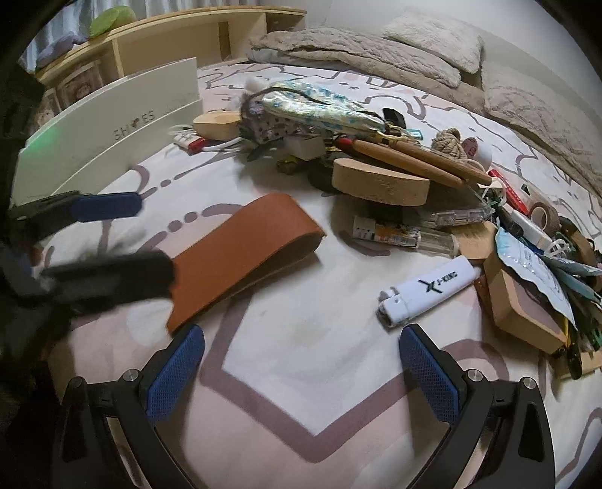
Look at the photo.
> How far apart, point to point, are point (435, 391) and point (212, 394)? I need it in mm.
Looks like 97 mm.
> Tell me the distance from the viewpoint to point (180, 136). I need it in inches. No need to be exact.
10 in or so.
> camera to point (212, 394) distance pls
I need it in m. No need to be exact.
That's 0.09 m.
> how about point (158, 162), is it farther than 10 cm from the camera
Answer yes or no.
Yes.
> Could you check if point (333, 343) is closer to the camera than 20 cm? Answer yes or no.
Yes.
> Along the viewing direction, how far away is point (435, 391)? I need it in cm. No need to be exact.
Depth: 7 cm.
